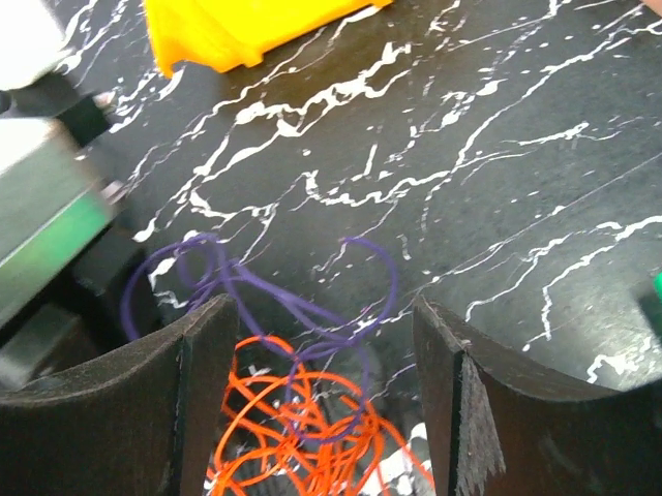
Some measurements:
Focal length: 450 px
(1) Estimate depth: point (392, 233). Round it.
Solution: 22 cm
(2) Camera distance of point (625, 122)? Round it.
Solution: 18 cm
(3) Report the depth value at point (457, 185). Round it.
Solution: 21 cm
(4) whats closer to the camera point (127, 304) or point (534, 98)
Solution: Point (127, 304)
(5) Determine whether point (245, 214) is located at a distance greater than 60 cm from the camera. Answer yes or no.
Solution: No
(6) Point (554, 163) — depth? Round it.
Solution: 19 cm
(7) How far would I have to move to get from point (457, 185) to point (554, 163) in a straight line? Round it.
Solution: 4 cm
